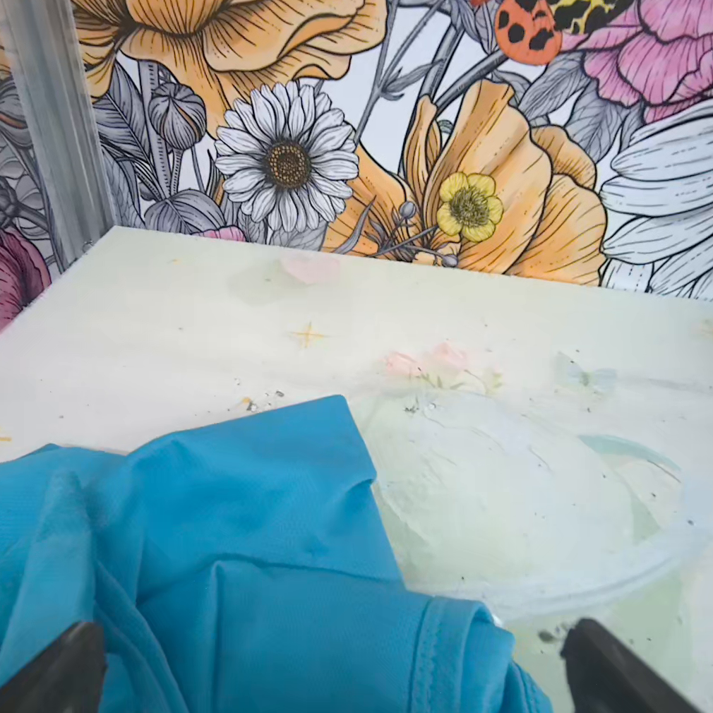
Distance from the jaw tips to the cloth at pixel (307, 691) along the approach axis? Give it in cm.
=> 2.9
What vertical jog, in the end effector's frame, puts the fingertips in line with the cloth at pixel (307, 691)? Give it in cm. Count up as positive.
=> -5.7
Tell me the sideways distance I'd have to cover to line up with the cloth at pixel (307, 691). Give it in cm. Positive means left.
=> 0.7
